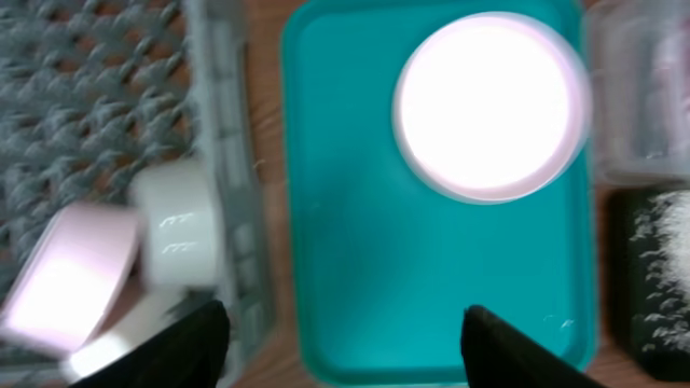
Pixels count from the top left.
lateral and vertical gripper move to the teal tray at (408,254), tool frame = Right 0.066 m, down 0.150 m
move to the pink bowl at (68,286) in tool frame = Left 0.181 m, down 0.082 m, forward 0.106 m
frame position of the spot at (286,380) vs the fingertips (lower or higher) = Lower
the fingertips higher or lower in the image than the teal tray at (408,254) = Lower
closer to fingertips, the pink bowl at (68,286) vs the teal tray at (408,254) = The pink bowl
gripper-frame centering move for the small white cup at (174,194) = Left 0.128 m, down 0.042 m
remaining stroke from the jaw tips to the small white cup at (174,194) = 0.163 m
